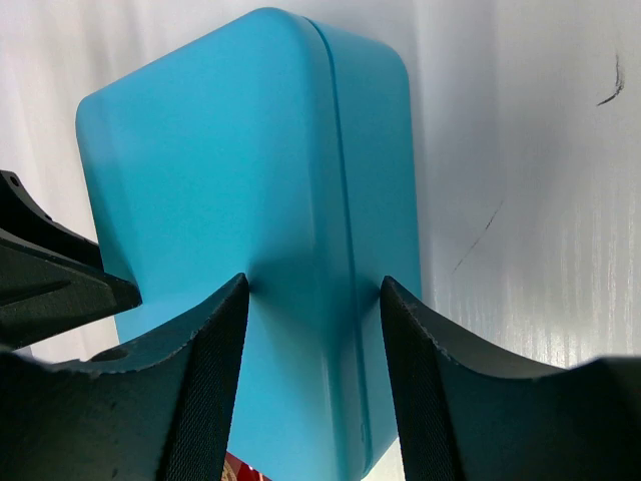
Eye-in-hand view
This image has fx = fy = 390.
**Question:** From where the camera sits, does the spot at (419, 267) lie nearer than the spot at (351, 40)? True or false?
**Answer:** False

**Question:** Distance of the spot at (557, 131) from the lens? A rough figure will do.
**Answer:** 13 cm

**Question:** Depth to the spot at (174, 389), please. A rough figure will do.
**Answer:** 7 cm

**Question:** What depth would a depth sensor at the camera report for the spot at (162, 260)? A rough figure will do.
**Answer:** 19 cm

